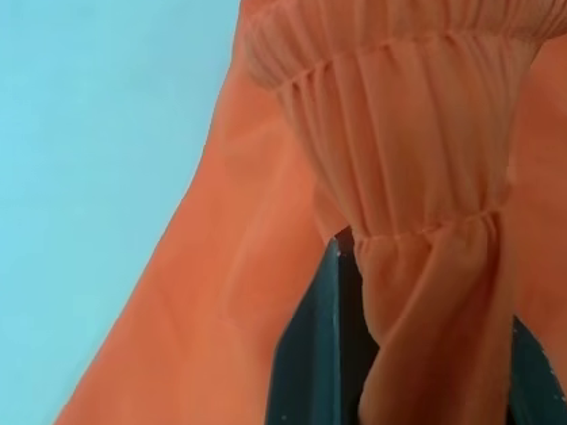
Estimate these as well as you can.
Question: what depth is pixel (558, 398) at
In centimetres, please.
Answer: 5.9 centimetres

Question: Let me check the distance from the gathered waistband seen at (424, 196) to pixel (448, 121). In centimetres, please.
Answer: 0.9 centimetres

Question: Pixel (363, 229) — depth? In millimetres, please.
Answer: 65 millimetres

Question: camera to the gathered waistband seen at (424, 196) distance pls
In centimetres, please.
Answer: 6.2 centimetres

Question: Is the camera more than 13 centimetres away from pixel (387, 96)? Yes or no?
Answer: no

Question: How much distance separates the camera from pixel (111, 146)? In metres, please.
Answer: 0.313 metres

